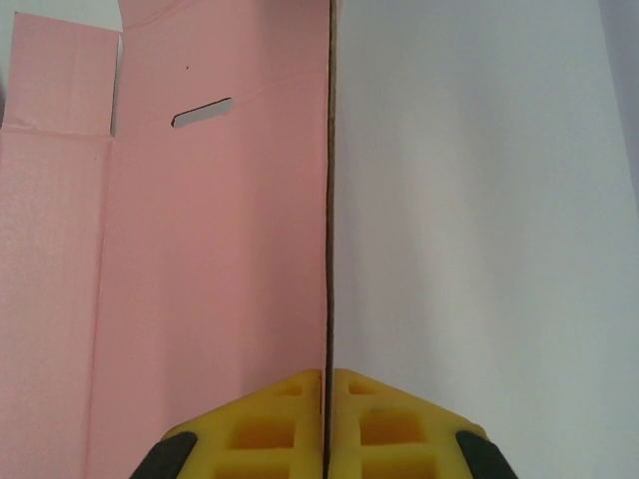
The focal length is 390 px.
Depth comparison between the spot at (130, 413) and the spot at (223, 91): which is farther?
I think the spot at (223, 91).
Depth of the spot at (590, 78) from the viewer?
Its depth is about 0.388 metres.
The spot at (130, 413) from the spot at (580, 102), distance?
Around 0.442 metres.
